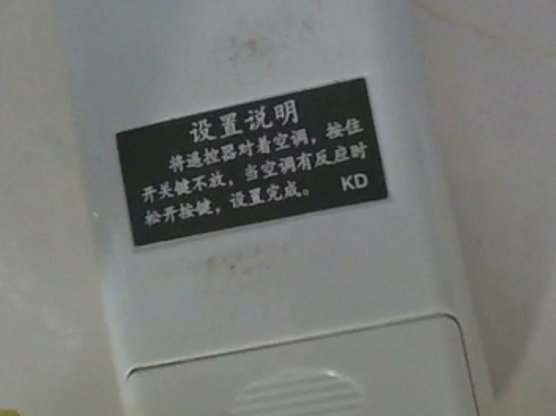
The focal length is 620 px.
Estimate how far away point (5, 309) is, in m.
0.11
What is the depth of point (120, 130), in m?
0.09
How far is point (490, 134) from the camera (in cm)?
10.1
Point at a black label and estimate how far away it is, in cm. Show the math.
Location: (292, 155)
Opposite edges: (124, 186), (375, 138)
Size in the image = √((375 − 124)² + (186 − 138)²) = 256 px
Real size ≈ 3.7 cm
Depth = focal length × real size / size in the image = 620 × 3.7 / 256 = 9.0 cm
